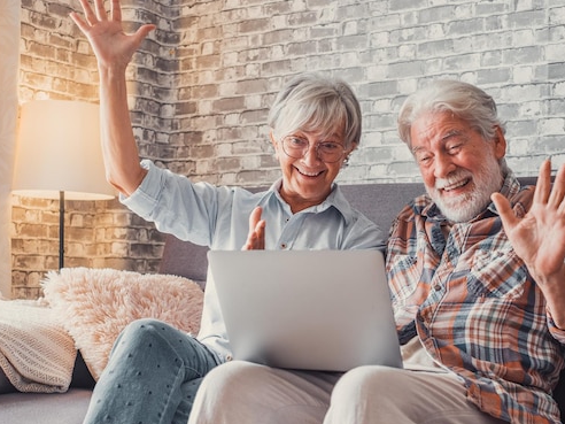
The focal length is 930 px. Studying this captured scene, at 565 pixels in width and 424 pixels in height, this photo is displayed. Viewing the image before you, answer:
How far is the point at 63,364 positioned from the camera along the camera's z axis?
7.52 feet

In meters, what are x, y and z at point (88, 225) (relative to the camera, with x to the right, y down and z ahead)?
(-0.85, 0.06, 4.09)

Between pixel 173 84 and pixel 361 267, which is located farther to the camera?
pixel 173 84

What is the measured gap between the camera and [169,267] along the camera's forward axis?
9.54ft

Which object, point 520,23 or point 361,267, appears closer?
point 361,267

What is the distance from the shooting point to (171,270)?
290 centimetres

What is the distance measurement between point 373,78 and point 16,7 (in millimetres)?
1427

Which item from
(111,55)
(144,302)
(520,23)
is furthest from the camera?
(520,23)

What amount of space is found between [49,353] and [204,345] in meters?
0.44

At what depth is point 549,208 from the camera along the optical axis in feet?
5.49

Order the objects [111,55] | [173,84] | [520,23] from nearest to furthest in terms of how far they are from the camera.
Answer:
[111,55], [520,23], [173,84]

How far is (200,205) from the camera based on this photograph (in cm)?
231

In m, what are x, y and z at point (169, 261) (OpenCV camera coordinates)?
(-0.35, 0.15, 2.92)

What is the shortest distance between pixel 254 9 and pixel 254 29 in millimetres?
84

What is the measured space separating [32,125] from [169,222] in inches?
57.6

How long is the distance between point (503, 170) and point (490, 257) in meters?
0.29

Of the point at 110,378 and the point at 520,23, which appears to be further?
the point at 520,23

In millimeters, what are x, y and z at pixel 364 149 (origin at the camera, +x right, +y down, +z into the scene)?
(322, -243, 3635)

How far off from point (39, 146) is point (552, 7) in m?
1.94

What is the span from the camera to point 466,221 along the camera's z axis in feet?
6.81

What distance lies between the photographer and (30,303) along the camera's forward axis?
2.59 meters

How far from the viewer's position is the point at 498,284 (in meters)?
1.90

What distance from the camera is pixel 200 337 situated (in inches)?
86.4
